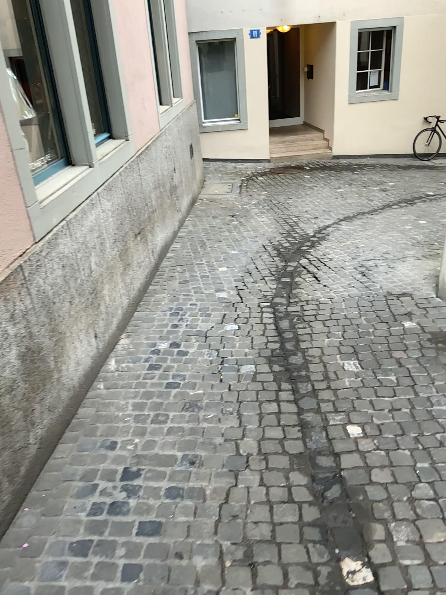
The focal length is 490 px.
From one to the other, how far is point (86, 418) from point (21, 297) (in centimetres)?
83

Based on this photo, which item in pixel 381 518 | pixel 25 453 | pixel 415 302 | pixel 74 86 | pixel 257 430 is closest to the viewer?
pixel 381 518

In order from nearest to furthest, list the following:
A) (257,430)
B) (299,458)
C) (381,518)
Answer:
(381,518) < (299,458) < (257,430)

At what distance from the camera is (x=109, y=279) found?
348 centimetres

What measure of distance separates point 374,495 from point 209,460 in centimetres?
76

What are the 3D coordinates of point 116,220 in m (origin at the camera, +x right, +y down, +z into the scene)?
(-0.79, -0.52, 3.69)

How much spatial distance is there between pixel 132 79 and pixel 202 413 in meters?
3.07

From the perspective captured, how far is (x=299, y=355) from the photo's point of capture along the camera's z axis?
325 cm

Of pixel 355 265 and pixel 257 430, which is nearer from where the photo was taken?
pixel 257 430

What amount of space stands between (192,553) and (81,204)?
207 cm

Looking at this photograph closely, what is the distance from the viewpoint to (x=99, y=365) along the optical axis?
318 centimetres

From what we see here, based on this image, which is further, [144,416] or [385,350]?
[385,350]

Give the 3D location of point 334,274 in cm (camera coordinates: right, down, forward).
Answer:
(104, -16, 458)

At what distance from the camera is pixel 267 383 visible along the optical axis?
2973 millimetres

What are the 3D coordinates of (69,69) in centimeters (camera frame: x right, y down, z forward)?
(-95, -137, 307)

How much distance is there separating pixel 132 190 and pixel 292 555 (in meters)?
3.17

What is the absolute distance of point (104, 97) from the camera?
399 cm

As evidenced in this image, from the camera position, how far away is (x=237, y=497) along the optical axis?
2.13m

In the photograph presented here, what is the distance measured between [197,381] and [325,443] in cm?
92

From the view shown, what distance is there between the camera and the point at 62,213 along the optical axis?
110 inches

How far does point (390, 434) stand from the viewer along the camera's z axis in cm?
243

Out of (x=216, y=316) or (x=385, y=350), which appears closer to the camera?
(x=385, y=350)

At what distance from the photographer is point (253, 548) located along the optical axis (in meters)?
1.87
